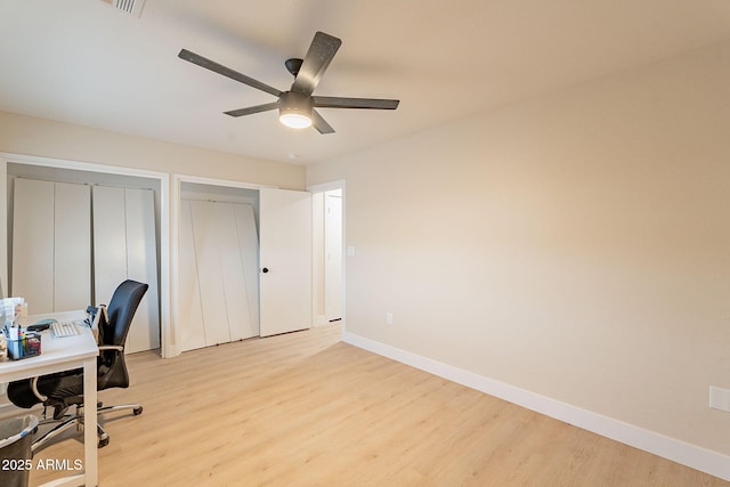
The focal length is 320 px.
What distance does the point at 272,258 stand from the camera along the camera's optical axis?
14.7 feet

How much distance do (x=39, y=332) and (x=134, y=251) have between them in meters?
2.01

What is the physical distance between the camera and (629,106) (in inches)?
84.5

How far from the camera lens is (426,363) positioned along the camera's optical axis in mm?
3338

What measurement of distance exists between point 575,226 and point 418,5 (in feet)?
6.03

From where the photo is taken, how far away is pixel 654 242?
6.77 feet

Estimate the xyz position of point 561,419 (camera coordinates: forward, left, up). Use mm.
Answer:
(2406, -1465, -1307)

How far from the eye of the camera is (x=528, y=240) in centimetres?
262

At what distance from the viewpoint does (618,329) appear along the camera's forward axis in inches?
86.4

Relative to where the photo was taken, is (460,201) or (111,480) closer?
(111,480)

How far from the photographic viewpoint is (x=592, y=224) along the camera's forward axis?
7.55 feet

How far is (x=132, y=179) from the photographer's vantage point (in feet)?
13.3

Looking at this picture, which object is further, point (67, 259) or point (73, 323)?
point (67, 259)

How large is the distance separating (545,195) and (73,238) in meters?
4.74

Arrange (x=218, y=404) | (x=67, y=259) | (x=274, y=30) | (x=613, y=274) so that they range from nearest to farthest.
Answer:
(x=274, y=30), (x=613, y=274), (x=218, y=404), (x=67, y=259)

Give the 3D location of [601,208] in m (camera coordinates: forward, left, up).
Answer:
(2.26, -1.65, 0.25)

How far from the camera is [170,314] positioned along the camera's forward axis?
372 cm

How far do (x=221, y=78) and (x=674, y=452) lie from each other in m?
3.78

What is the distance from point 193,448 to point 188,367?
1522 mm

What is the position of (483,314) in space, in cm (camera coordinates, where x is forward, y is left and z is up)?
(290, -106, -63)

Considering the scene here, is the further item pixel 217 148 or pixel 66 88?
pixel 217 148

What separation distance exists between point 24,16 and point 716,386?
4250 millimetres

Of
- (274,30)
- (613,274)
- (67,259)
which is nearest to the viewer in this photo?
(274,30)
